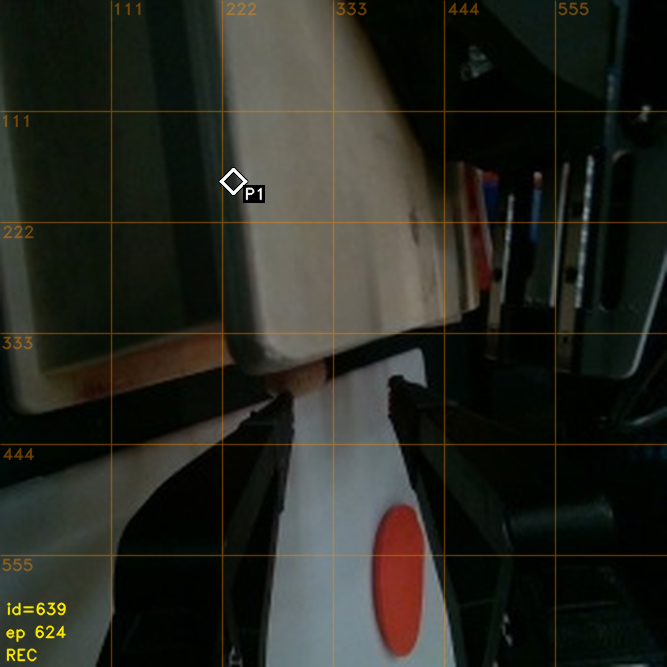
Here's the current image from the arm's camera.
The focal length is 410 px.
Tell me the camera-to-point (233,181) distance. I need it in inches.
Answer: 2.8
